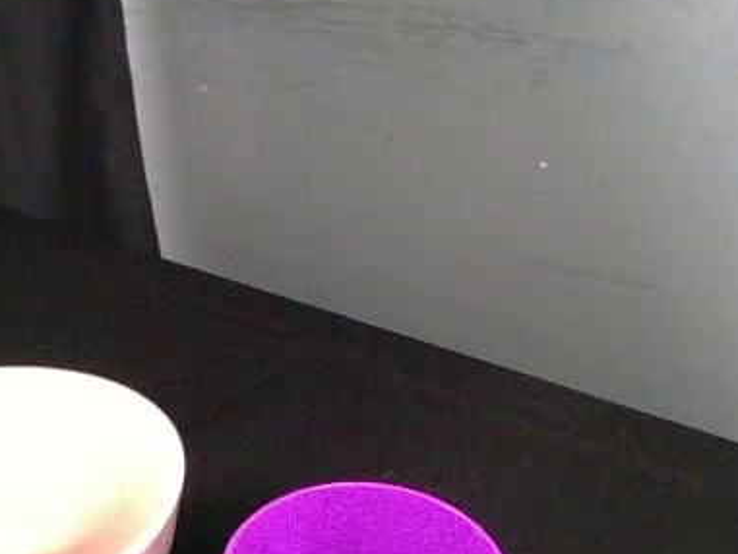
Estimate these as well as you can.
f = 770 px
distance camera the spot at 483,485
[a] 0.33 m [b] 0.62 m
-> [a]
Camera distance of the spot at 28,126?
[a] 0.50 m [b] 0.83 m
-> [b]
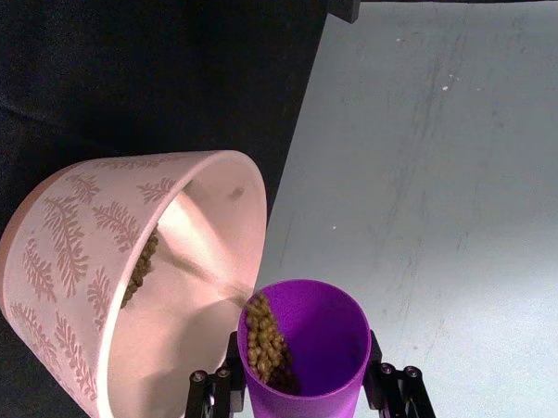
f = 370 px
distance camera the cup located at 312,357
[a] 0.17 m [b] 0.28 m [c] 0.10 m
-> [a]
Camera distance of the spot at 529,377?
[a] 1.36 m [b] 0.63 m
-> [b]
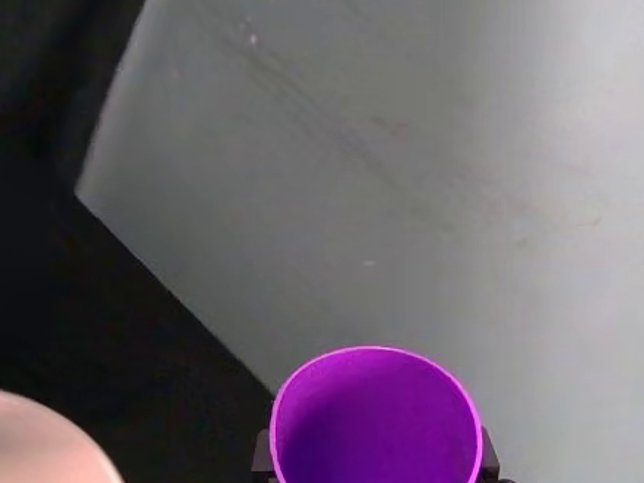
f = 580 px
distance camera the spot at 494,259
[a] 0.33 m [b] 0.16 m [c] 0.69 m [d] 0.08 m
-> [c]
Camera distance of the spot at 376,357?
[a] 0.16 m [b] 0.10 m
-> [a]
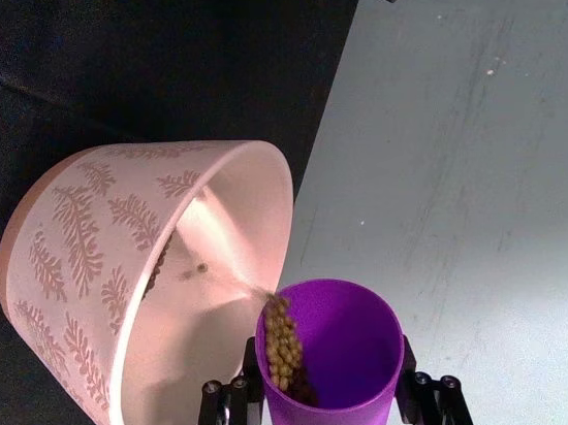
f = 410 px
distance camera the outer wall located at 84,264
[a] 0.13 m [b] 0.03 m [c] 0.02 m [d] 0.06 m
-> [a]
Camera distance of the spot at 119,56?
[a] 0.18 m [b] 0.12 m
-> [a]
